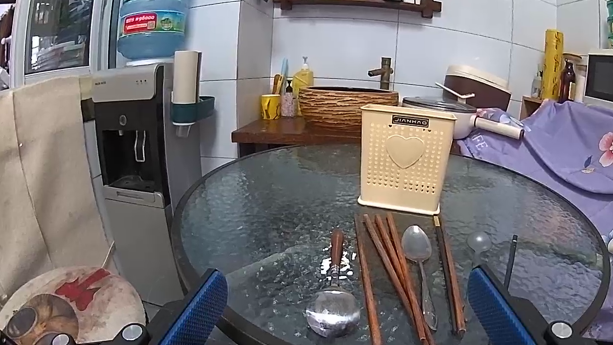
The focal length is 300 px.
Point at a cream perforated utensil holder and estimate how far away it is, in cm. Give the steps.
Location: (405, 161)
Edge pixels: (394, 209), (409, 107)
Span in pixels = √((409 - 394)² + (209 - 107)²) = 103 px
True span ≈ 16.0 cm
Distance from the camera = focal length × true span / span in pixels = 300 × 16.0 / 103 = 46.6 cm
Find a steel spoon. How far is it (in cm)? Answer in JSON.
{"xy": [419, 256], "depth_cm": 34.2}
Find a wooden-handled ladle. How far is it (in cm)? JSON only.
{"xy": [332, 293], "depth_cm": 26.4}
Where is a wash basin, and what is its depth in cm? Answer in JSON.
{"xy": [349, 103], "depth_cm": 97.6}
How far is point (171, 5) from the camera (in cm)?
73.3
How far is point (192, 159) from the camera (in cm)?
101.7
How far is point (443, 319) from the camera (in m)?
0.255
